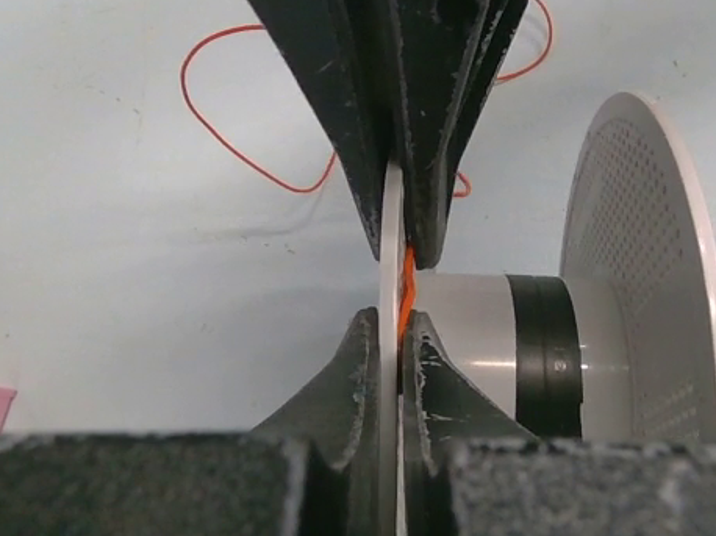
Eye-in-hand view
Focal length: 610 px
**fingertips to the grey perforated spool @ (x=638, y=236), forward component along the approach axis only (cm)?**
2.9 centimetres

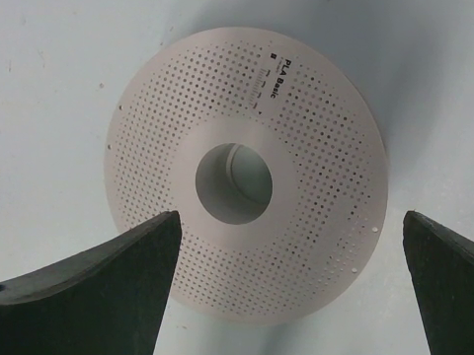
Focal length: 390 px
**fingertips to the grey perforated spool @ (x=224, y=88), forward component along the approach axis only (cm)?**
11.5 centimetres

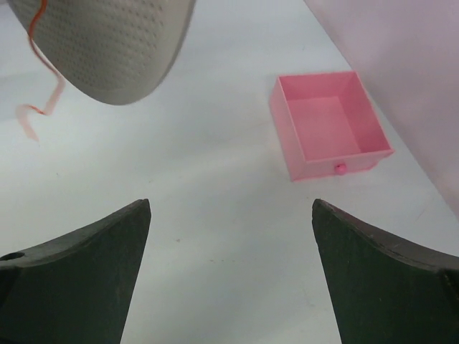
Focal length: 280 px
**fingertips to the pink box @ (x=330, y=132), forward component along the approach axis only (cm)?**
30.4 centimetres

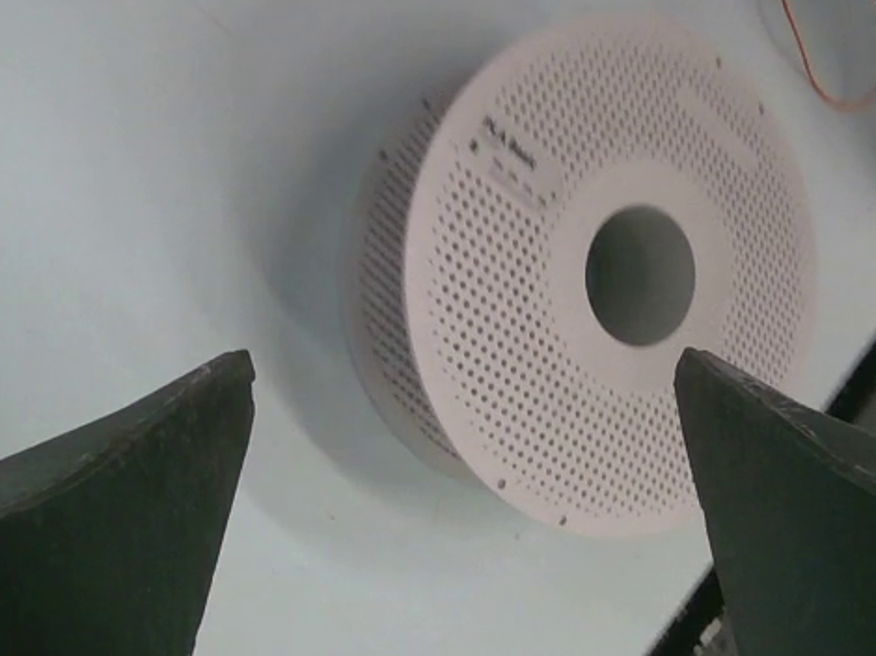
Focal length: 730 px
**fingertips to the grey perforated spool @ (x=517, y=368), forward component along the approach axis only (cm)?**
5.5 centimetres

